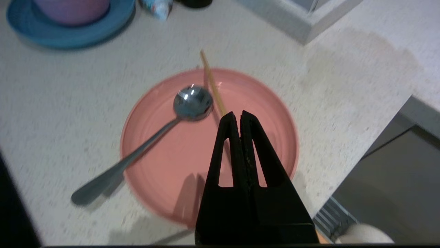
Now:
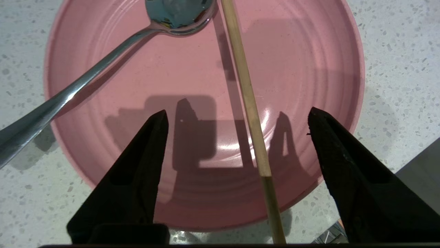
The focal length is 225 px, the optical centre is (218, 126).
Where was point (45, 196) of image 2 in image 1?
[105, 228]
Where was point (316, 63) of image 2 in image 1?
[272, 131]
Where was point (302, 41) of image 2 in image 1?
[262, 120]
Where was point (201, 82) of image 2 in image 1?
[207, 147]
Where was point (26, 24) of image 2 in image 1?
[98, 123]
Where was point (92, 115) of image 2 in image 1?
[142, 170]
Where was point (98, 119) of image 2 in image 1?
[146, 172]
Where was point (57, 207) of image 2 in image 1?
[113, 236]
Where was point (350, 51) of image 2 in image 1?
[287, 123]
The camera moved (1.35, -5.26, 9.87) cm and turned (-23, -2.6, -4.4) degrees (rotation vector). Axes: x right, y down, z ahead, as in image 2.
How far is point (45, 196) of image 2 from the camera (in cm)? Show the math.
Match in image 1: (105, 228)
Lens distortion: small
With the camera's turn undone = (105, 228) rotated by (23, 2.6, 4.4) degrees = (123, 123)
Shift in x = 123 - 45 = 78 px
Pixels from centre = 123 - 218 = -95 px
Depth = (focal length · move right - pixels from centre · move ahead) / shift = (225 · 1.35 - (-95) · 9.87) / 78 = (303.75 - (-937.65)) / 78 = 1241.4 / 78 = 15.9 cm
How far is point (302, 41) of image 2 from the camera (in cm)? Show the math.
Match in image 1: (262, 120)
Lens distortion: small
With the camera's turn undone = (262, 120) rotated by (23, 2.6, 4.4) degrees = (282, 27)
Shift in x = 282 - 302 = -20 px
Pixels from centre = 282 - 218 = 64 px
Depth = (focal length · move right - pixels from centre · move ahead) / shift = (225 · 1.35 - 64 · 9.87) / (-20) = (303.75 - 631.68) / (-20) = -327.93 / (-20) = 16.4 cm
